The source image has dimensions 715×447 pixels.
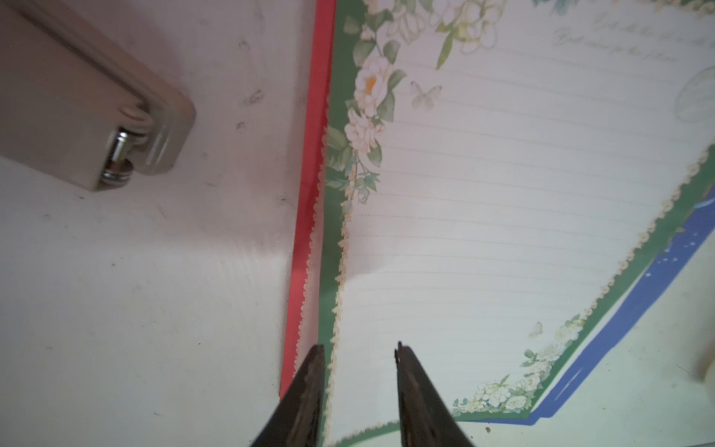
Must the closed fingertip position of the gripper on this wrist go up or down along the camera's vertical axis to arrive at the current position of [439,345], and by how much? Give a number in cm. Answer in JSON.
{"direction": "down", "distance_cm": 2.2}

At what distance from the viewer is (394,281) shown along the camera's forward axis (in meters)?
0.131

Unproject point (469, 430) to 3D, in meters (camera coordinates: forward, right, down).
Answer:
(0.199, 0.089, 0.157)

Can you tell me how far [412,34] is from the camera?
8.7cm

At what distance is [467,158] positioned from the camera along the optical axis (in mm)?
106

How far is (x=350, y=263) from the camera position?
125mm

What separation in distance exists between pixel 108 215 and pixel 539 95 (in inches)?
7.25

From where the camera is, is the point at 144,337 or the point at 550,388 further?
the point at 550,388

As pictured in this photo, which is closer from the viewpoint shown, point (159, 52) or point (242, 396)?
point (159, 52)

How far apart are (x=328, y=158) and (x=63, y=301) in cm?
15.1

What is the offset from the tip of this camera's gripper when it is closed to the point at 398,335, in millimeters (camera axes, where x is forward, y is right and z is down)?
(53, 23, 14)

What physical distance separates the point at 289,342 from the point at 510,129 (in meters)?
0.150

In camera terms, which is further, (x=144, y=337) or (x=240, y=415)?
(x=240, y=415)

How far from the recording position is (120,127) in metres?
0.069

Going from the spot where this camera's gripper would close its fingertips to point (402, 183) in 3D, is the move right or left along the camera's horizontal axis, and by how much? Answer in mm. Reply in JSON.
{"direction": "right", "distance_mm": 19}

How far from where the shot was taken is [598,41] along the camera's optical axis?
0.298 ft

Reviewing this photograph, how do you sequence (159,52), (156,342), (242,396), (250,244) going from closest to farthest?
(159,52), (250,244), (156,342), (242,396)

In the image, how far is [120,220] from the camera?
0.109 meters

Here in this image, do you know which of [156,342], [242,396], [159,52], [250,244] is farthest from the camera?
[242,396]

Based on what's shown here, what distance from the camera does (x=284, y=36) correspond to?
8.6 cm

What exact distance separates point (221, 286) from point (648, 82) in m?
0.204

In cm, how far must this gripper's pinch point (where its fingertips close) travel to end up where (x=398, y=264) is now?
4.7

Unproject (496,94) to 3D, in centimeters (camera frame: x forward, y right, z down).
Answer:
(9.6, 5.3, -4.5)

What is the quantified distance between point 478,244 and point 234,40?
0.423 feet

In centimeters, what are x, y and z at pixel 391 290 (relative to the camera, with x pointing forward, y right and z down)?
(13.3, 1.7, 3.5)

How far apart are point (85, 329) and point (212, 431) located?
0.107 metres

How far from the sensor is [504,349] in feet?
0.522
